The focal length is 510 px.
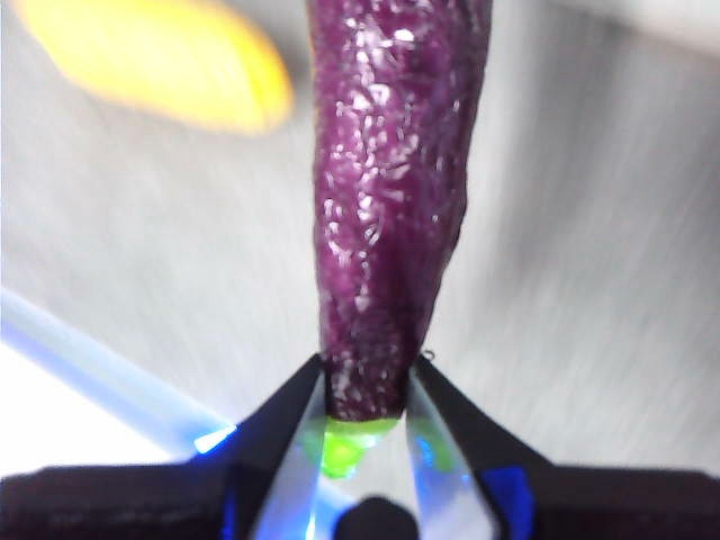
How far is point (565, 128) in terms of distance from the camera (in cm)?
22.4

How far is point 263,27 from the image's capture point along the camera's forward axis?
0.844 feet

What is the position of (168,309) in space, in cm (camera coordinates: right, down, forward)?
(-10.9, 2.2, 27.6)

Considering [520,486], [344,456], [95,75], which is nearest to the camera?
[520,486]

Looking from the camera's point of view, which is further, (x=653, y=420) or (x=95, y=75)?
(x=95, y=75)

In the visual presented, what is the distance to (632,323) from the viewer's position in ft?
0.719

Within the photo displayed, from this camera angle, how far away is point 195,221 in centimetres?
27.0

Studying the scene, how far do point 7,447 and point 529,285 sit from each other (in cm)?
31.7

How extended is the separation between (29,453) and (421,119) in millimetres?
327

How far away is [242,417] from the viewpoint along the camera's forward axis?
267mm

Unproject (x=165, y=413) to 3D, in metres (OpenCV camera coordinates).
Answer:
(-0.111, 0.080, 0.280)

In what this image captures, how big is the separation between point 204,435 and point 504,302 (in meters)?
0.173

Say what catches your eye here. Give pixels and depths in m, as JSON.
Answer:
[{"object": "eggplant", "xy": [395, 215], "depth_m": 0.100}]

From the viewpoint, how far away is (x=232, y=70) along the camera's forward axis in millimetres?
222

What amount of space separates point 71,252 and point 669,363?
0.310 m

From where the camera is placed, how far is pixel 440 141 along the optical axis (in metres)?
0.097

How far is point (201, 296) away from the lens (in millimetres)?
271
